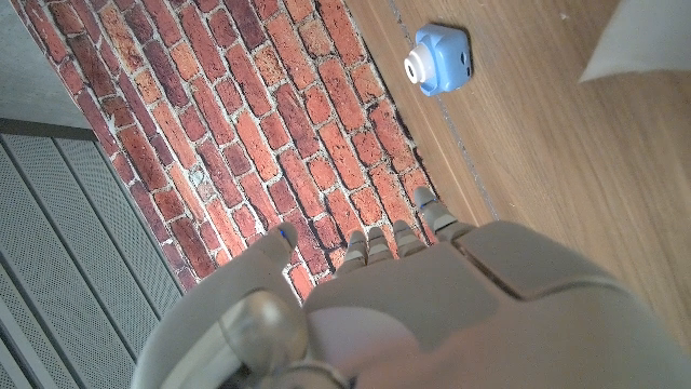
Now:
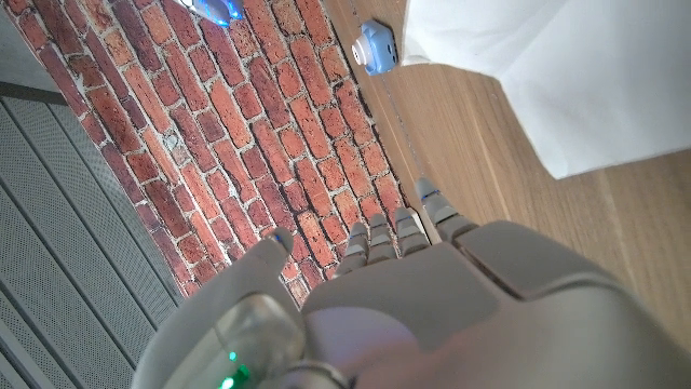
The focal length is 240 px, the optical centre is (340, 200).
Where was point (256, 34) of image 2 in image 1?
[282, 60]
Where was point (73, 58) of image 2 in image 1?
[107, 100]
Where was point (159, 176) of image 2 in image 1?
[185, 213]
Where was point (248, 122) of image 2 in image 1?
[275, 153]
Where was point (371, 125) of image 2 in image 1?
[413, 149]
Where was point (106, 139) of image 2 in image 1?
[134, 178]
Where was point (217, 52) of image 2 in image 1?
[243, 82]
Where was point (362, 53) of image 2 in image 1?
[420, 68]
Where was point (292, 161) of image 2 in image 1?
[322, 193]
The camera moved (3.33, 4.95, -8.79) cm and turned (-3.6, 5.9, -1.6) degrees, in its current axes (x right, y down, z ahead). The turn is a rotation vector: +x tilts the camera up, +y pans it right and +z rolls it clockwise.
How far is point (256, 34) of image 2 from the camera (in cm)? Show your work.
In image 1: (282, 60)
Lens distortion: small, but non-square pixels can throw off triangulation
Depth ~ 68.3 cm
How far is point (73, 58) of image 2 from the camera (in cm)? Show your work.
In image 1: (107, 100)
Lens distortion: small, but non-square pixels can throw off triangulation
Depth ~ 71.0 cm
